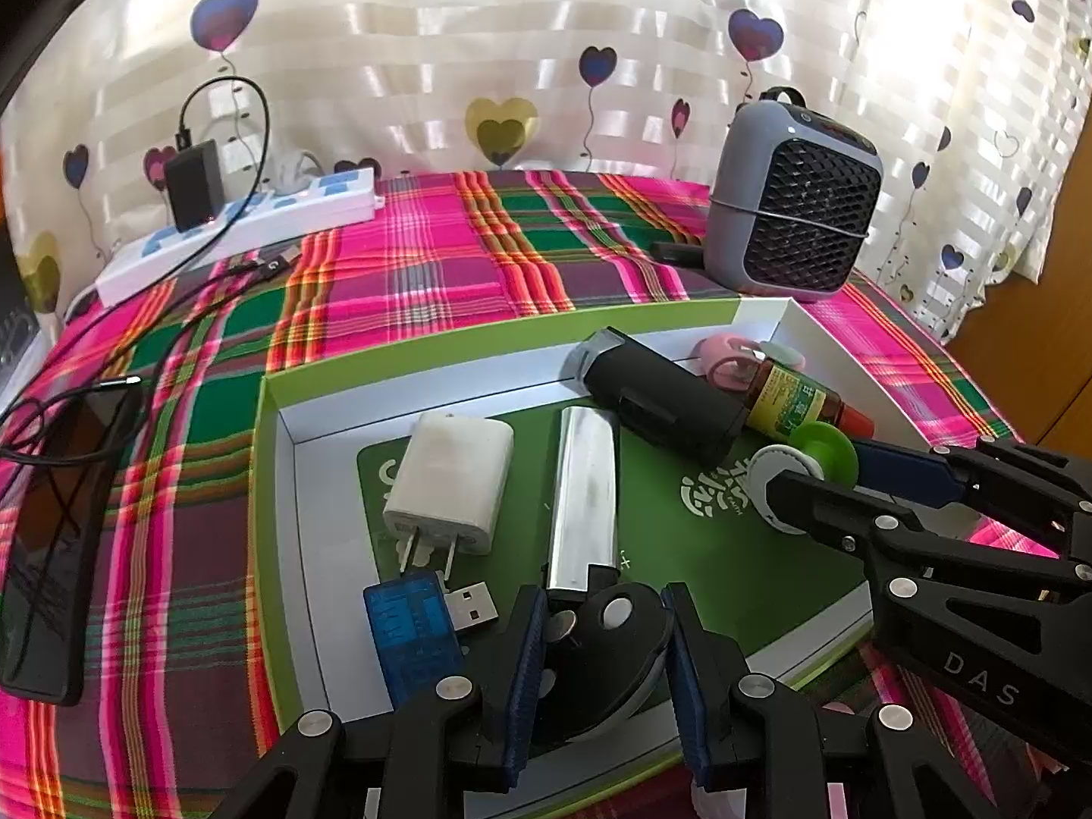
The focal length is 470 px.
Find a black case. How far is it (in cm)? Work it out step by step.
Position in the image: (661, 410)
Edge pixels: (578, 354), (733, 442)
Apparent size = √((733 − 578)² + (442 − 354)²) = 178 px
Real size ≈ 6.7 cm
Distance from the camera = focal length × real size ÷ apparent size = 470 × 6.7 ÷ 178 = 17.7 cm
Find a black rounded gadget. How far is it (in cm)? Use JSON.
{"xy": [600, 660], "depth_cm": 10.0}
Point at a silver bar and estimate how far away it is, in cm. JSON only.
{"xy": [582, 494], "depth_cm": 14.8}
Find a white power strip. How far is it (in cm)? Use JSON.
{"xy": [236, 228], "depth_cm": 22.5}
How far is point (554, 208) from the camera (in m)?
0.33
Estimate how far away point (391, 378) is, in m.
0.15
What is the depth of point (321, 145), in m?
0.28
